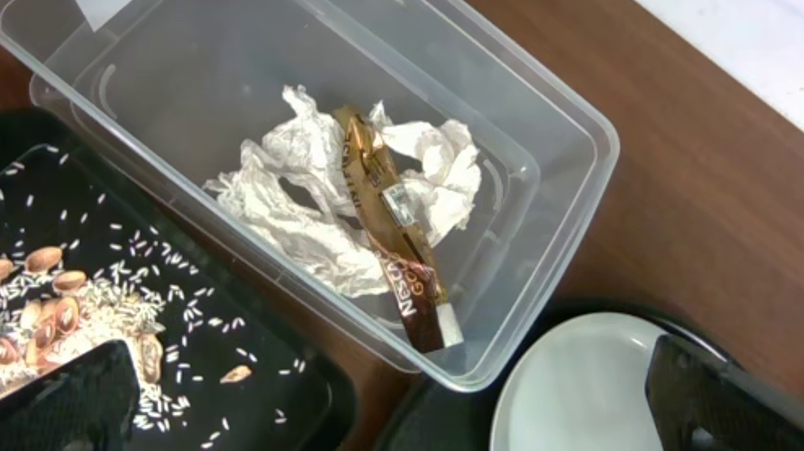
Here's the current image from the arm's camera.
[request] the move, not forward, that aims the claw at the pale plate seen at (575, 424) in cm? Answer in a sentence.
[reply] To point right at the pale plate, I need to shift 12.6 cm right and 24.4 cm down.
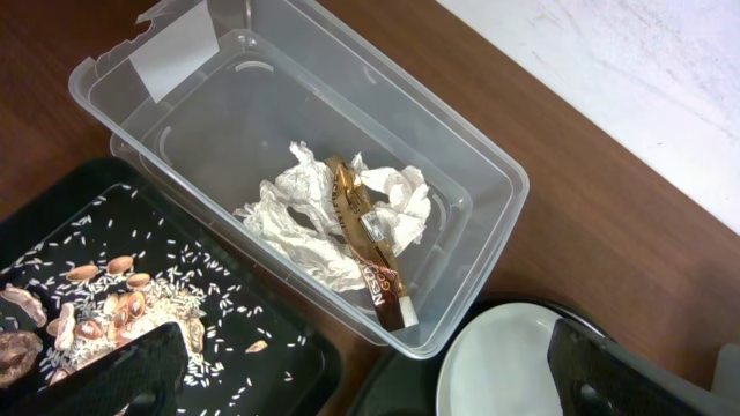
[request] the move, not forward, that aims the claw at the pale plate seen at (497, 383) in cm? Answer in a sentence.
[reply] To point right at the pale plate, I need to shift 12.6 cm right and 24.4 cm down.
